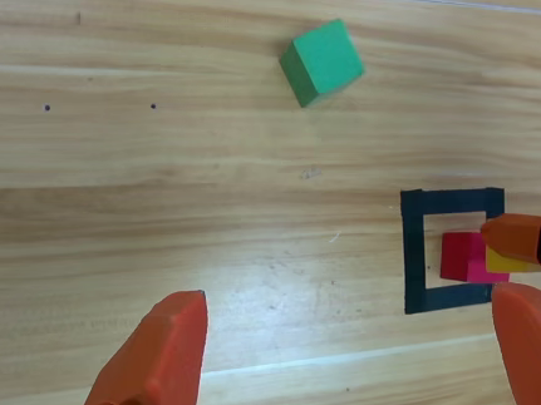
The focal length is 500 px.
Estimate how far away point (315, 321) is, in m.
0.392
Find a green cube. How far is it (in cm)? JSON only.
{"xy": [319, 63], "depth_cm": 33.5}
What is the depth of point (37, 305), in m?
0.329
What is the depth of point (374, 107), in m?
0.393
